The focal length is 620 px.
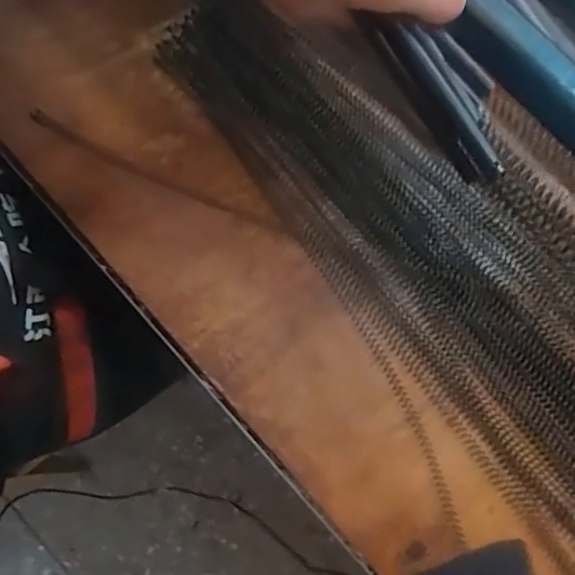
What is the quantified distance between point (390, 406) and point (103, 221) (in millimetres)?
247

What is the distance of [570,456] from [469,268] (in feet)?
0.478

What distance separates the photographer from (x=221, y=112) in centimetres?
47.1

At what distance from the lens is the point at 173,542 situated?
1021 mm

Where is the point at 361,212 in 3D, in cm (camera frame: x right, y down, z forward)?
(5.5, -5.6, 45.8)

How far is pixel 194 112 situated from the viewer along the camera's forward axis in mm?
472

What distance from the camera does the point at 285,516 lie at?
1048 millimetres

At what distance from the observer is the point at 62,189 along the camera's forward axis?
45.7cm

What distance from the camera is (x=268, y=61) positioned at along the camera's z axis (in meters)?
0.466

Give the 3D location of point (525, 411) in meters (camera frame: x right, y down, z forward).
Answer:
(0.166, 0.086, 0.429)

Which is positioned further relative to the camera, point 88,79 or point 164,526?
point 164,526

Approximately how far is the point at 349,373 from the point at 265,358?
6.1cm

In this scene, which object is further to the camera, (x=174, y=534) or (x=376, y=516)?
(x=174, y=534)

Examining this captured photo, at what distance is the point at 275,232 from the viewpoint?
0.456 meters

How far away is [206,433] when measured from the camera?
3.624 ft

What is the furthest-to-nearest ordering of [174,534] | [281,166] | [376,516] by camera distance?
[174,534] → [281,166] → [376,516]

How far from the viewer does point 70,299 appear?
1.633 feet

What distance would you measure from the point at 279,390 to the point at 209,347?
5.8 cm

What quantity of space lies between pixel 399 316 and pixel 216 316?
0.131 metres

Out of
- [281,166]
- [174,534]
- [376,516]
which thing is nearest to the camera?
[376,516]

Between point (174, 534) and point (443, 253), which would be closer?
point (443, 253)

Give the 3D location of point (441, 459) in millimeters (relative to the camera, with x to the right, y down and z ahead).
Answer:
(107, 120, 428)

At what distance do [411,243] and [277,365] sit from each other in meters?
0.132
